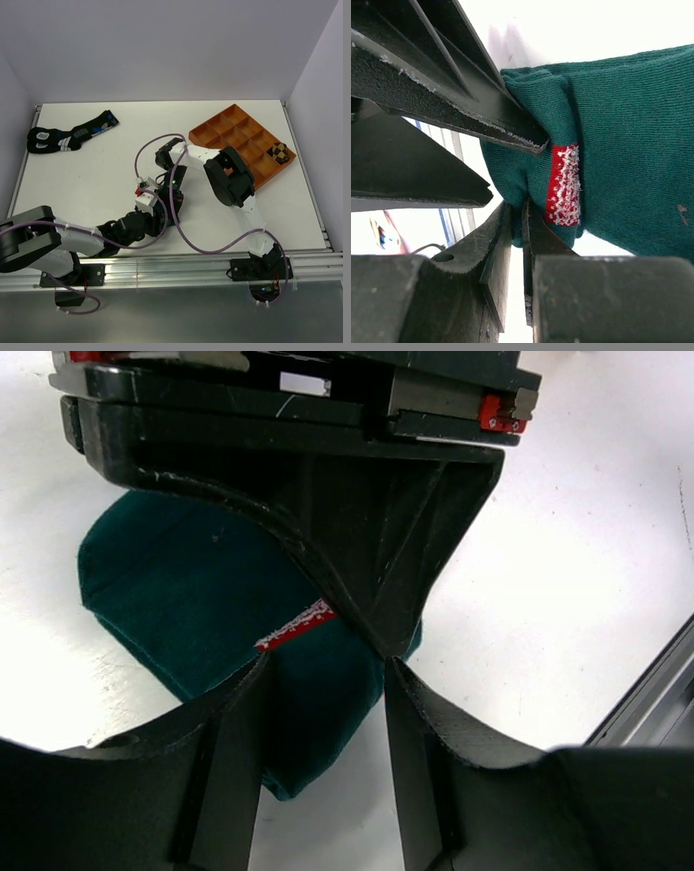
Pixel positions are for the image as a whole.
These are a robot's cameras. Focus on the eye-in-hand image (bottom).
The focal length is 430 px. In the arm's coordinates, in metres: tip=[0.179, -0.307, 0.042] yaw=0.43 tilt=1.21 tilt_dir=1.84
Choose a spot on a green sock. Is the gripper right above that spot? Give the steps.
Green sock: at (196, 589)
Where the gripper would land: (324, 665)
Gap right in the image ~ -0.046 m
Gap up in the image ~ 0.030 m
Image right, in the arm's axes = (cos(yaw), sin(yaw)) = (cos(0.43), sin(0.43)) = (0.909, 0.417)
Image up, in the arm's axes = (-sin(yaw), cos(yaw)) = (-0.417, 0.909)
Move = gap right * image right + gap up * image up = -0.046 * (0.909, 0.417) + 0.030 * (-0.417, 0.909) = (-0.054, 0.008) m
Target = tip + move = (0.179, -0.307) + (-0.054, 0.008) = (0.125, -0.299) m
Distance to move = sqrt((-0.054)**2 + 0.008**2) = 0.055 m
Lined up (within 0.02 m)? 0.055 >= 0.02, so no
